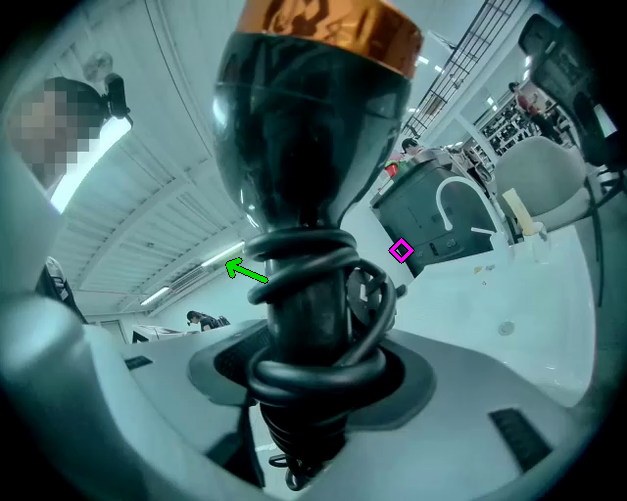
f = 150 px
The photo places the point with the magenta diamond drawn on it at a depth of 101.3 cm.
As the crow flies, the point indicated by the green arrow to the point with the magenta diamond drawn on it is 472.0 cm.
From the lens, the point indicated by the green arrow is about 431.6 cm away.
